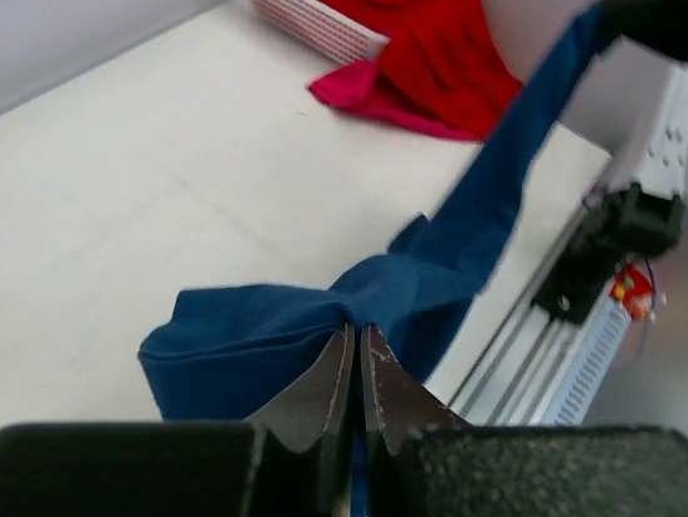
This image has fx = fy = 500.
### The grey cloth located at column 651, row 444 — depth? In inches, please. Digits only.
not in frame

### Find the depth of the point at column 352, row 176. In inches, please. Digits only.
27.4

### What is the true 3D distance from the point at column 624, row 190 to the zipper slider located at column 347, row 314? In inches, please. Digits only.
not found

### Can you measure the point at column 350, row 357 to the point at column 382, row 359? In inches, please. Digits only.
0.3

